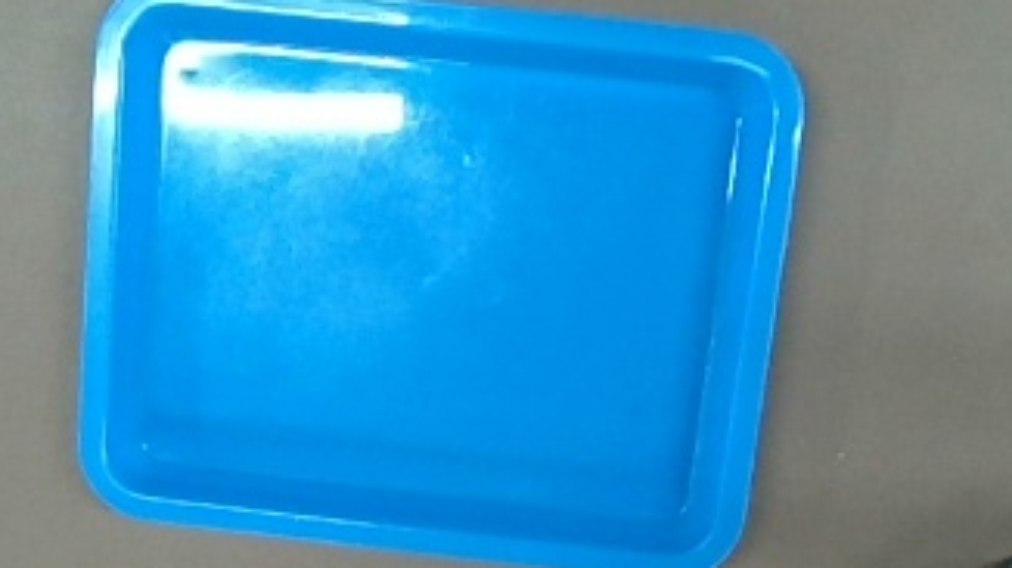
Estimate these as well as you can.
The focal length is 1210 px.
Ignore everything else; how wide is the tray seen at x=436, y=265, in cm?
About 33.6 cm
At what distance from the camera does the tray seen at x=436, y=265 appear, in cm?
About 60.5 cm
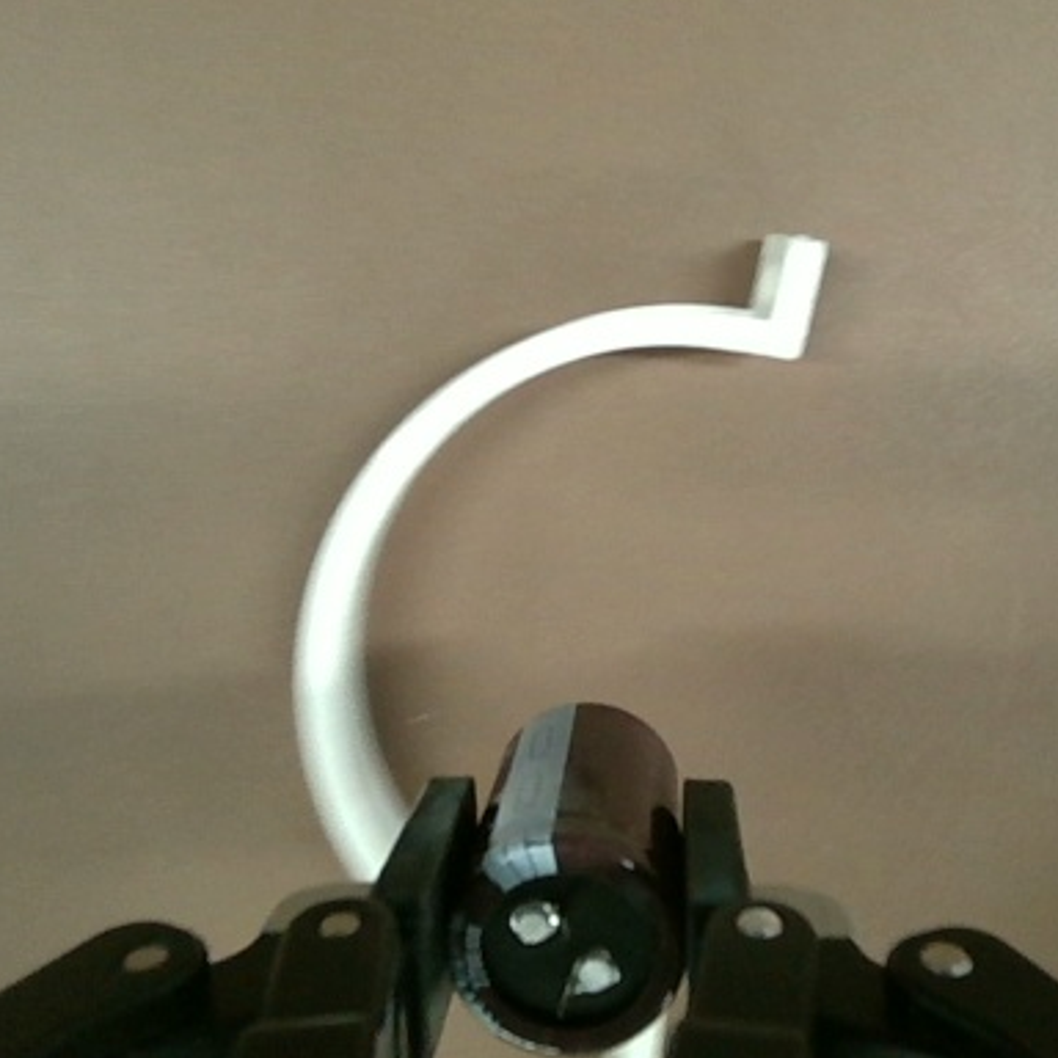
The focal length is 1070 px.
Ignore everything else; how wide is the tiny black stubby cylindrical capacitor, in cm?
About 2.5 cm
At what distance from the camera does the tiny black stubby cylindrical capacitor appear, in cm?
About 12.7 cm
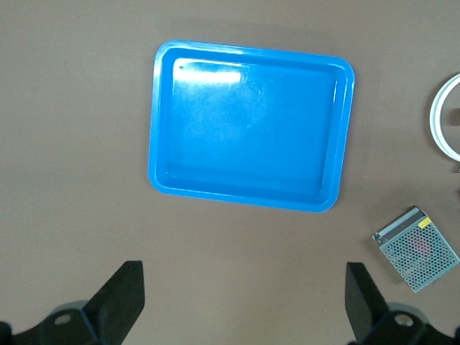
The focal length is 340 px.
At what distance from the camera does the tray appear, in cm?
About 60.9 cm
